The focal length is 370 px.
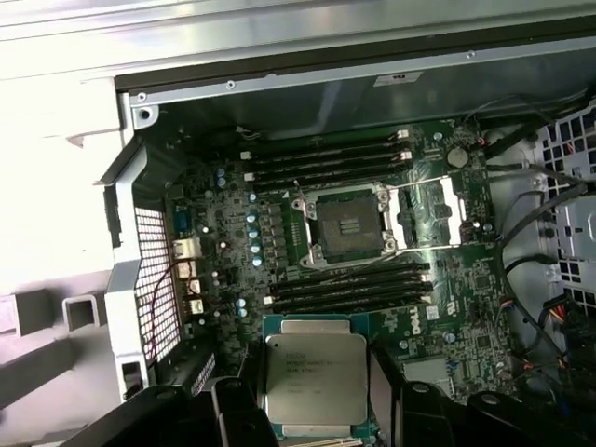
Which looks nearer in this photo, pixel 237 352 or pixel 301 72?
pixel 301 72

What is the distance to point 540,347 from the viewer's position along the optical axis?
0.356 metres

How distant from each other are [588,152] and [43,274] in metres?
0.516

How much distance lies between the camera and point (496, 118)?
373 mm

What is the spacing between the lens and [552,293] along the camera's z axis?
1.235 ft

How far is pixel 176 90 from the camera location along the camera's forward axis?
20.3 centimetres

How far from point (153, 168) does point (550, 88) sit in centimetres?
32.8

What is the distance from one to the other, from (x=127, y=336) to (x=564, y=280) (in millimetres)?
392

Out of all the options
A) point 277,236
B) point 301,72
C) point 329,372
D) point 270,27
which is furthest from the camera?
point 270,27

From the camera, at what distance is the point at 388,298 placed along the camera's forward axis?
0.350 metres

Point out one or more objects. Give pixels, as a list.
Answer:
- cpu cover (426, 182)

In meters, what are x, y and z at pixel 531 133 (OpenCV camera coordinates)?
(0.238, -0.098, 0.370)

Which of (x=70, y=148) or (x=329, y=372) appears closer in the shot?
(x=329, y=372)

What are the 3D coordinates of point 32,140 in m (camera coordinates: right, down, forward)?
(-0.264, -0.090, 0.365)

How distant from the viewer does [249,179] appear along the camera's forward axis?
334mm

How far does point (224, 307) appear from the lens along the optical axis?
0.349 meters

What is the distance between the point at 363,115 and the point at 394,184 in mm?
77

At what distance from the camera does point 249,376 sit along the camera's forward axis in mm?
123
